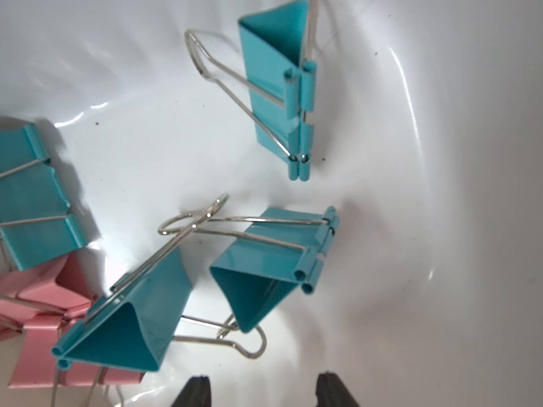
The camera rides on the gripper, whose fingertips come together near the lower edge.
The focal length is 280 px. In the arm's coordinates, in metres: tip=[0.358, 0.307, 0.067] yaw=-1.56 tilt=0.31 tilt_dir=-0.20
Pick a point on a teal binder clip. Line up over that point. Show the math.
Teal binder clip: pixel (277, 30)
Where the gripper would land: (254, 324)
Offset right in the picture: about 0.004 m
Offset up in the picture: about 0.106 m
Picture right, in the arm's axes = (cos(yaw), sin(yaw)) = (cos(-1.56), sin(-1.56)) = (0.011, -1.000)
Picture up, in the arm's axes = (-sin(yaw), cos(yaw)) = (1.000, 0.011)
Move = offset right * picture right + offset up * picture up = 0.004 * (0.011, -1.000) + 0.106 * (1.000, 0.011) = (0.106, -0.003) m
Goal = tip + move = (0.358, 0.307) + (0.106, -0.003) = (0.464, 0.304) m
Distance to move = sqrt(0.106^2 + (-0.003)^2) = 0.106 m
Lined up before the move (within 0.02 m)? 0.106 >= 0.02, so no
